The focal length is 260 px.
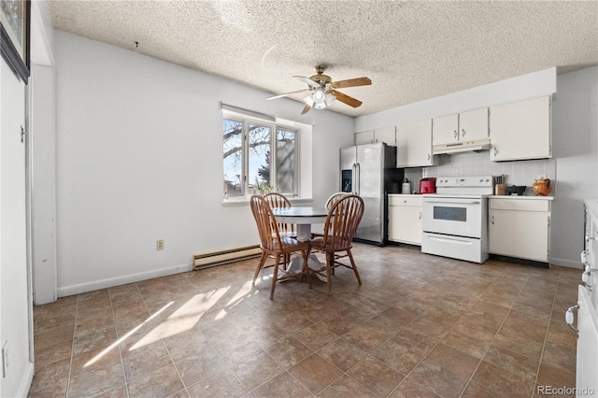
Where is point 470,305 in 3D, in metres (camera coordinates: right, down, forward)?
(1.42, 0.88, 2.15)

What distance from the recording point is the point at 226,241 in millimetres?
3453

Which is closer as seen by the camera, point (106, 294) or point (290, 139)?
point (106, 294)

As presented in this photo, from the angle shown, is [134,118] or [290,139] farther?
[290,139]

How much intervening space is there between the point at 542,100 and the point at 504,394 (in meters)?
3.53

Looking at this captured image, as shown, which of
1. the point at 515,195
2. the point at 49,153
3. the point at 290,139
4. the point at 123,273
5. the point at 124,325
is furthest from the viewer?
the point at 290,139

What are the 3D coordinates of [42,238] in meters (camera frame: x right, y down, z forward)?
(-2.16, 0.33, 2.19)

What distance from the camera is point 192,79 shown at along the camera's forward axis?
3.12 metres

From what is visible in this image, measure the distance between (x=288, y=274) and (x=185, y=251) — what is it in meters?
1.31

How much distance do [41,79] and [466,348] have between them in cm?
373

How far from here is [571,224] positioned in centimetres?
323

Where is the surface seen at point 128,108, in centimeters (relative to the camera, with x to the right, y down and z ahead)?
(-175, -92, 266)

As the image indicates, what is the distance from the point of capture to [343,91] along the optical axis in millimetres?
3887

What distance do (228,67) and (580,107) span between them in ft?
14.1

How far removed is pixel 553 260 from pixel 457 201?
1.37 metres

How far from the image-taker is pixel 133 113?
8.83 feet

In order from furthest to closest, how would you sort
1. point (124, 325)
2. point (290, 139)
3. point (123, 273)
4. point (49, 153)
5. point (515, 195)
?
point (290, 139)
point (515, 195)
point (123, 273)
point (49, 153)
point (124, 325)

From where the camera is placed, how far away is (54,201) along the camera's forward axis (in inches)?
89.4

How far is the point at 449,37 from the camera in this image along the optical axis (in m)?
2.48

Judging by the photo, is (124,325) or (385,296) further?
(385,296)

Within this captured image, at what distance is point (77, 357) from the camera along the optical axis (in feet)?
4.88

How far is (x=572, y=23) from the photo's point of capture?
226cm

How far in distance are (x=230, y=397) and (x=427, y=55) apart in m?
3.42
